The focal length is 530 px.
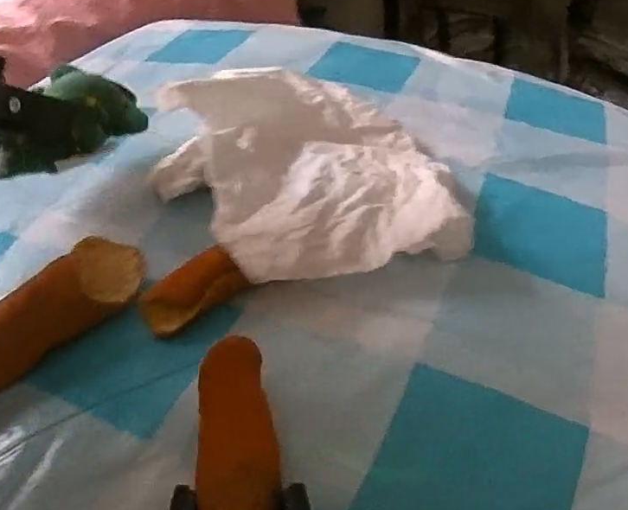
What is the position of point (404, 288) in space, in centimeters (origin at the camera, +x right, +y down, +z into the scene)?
(2.9, 1.0, 17.2)

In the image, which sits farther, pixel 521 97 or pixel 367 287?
pixel 521 97

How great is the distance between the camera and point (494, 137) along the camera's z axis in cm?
24.3

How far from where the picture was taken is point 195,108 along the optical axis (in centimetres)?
20.0

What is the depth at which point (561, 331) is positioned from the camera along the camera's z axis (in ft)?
0.52

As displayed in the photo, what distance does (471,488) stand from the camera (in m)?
0.12

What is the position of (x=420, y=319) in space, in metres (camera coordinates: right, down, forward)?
(0.033, 0.019, 0.162)

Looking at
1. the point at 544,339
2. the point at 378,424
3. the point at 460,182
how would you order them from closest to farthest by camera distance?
the point at 378,424
the point at 544,339
the point at 460,182

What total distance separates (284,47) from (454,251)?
209 millimetres

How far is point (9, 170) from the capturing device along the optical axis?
171 mm

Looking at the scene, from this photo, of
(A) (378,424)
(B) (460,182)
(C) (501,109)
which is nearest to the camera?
(A) (378,424)

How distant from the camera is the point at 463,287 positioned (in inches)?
6.77

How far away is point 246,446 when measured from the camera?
0.368 ft

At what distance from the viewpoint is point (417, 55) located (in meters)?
0.32

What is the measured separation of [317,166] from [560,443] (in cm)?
12.5

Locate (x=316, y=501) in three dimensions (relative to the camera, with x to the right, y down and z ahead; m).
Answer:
(0.002, 0.059, 0.120)

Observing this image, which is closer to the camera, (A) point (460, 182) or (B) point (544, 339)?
(B) point (544, 339)

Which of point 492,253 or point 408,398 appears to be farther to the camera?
point 492,253

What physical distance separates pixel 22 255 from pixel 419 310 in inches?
6.08

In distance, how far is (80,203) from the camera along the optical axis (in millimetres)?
216

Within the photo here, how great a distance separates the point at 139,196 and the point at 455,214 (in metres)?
0.13

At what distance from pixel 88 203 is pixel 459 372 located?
16.4cm

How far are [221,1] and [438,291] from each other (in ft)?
1.36
